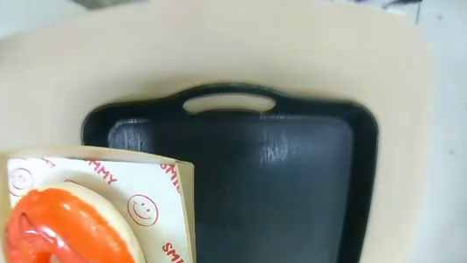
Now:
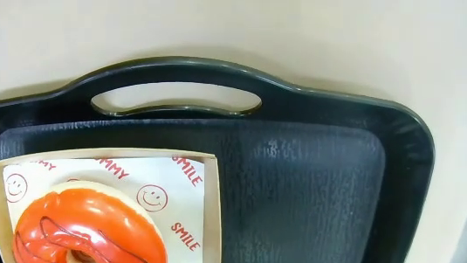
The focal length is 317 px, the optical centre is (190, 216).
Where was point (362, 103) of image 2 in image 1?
[331, 102]
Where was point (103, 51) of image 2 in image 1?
[184, 77]
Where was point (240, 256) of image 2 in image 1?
[267, 201]
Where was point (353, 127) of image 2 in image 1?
[330, 117]
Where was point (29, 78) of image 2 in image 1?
[135, 90]
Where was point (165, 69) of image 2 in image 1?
[226, 88]
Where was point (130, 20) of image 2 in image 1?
[200, 59]
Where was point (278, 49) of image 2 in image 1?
[284, 75]
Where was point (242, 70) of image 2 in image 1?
[264, 88]
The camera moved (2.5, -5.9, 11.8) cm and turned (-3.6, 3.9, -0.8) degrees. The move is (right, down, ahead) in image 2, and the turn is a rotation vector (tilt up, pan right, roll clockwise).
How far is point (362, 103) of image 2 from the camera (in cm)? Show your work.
Same point in image 1: (331, 102)
Lens distortion: too large to triangulate
Depth by eye ≈ 13.1 cm
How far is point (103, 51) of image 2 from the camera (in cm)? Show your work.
Same point in image 1: (184, 77)
Lens distortion: too large to triangulate
Depth by eye ≈ 15.2 cm
